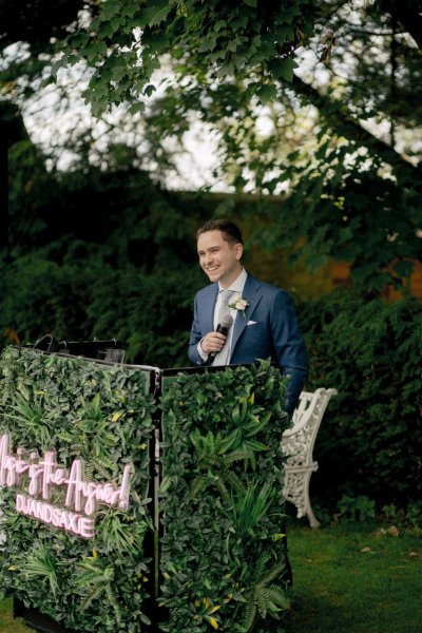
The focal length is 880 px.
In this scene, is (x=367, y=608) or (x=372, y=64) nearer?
(x=367, y=608)

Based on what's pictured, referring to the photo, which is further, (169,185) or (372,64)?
(169,185)

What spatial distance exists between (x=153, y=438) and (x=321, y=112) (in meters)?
5.97

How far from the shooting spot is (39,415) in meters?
4.95

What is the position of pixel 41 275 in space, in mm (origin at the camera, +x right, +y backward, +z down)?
(-2104, -10922, -505)

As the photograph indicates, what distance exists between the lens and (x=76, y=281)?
1064cm

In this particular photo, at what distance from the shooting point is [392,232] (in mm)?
8875

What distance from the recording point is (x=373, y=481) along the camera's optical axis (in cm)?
809

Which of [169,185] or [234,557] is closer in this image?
[234,557]

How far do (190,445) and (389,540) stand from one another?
12.2ft

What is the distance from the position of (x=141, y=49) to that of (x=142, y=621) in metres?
4.24

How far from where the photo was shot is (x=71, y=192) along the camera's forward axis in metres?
15.4

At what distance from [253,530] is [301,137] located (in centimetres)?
769

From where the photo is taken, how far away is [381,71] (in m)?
10.7

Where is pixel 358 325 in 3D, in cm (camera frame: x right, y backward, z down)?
(137, -818, 8)

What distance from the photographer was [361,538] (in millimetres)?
7480

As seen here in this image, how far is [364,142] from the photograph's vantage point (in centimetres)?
908

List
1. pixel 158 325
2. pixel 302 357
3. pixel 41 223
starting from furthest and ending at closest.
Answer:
pixel 41 223 > pixel 158 325 > pixel 302 357

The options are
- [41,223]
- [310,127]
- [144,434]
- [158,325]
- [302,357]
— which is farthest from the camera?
[41,223]

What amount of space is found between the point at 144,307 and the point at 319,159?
248 cm

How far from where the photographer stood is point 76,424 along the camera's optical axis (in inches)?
182

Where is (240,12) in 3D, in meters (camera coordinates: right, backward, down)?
(0.20, -6.09, -2.11)

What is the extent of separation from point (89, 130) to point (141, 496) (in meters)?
10.6
